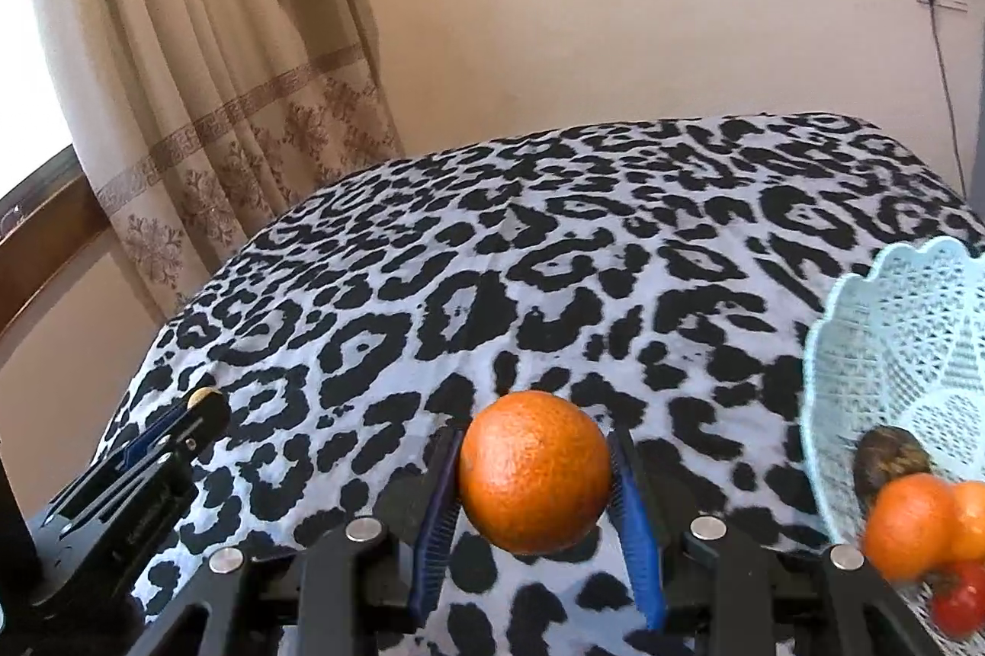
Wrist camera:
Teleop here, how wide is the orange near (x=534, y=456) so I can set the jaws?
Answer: 34 millimeters
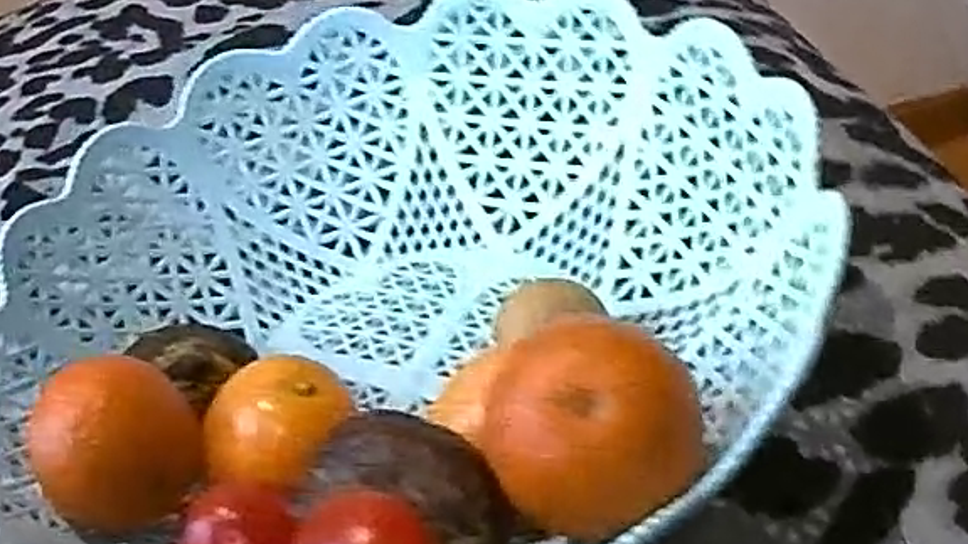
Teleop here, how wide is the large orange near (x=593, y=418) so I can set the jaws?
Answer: 38 millimeters
